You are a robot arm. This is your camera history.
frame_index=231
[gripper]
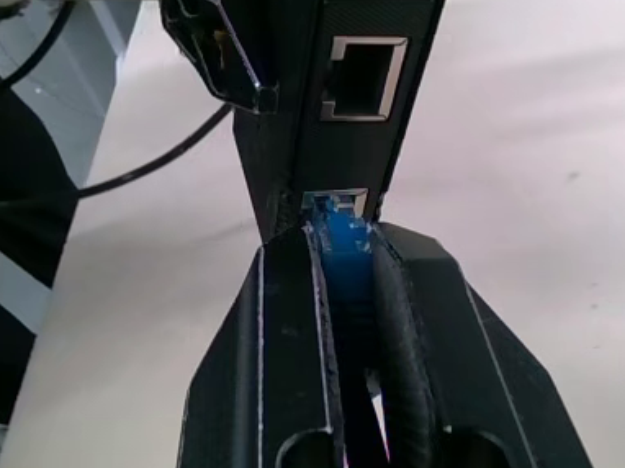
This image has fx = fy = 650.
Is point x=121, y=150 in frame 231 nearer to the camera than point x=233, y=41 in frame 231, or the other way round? point x=233, y=41 in frame 231
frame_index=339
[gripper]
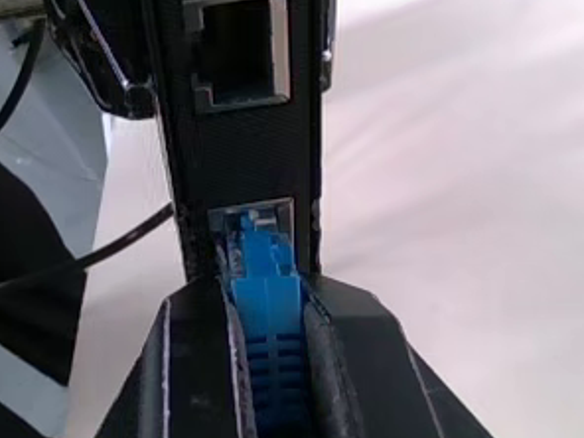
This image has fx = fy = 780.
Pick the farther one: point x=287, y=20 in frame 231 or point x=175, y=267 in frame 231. point x=175, y=267 in frame 231
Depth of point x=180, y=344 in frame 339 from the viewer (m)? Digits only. 0.075
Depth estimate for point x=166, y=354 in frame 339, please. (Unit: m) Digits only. 0.074
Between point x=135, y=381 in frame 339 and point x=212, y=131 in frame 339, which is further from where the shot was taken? point x=212, y=131 in frame 339
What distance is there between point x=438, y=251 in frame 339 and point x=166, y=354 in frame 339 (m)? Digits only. 0.231
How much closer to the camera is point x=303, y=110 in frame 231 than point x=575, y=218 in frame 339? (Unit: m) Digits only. 0.189
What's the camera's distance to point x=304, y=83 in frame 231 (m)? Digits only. 0.095
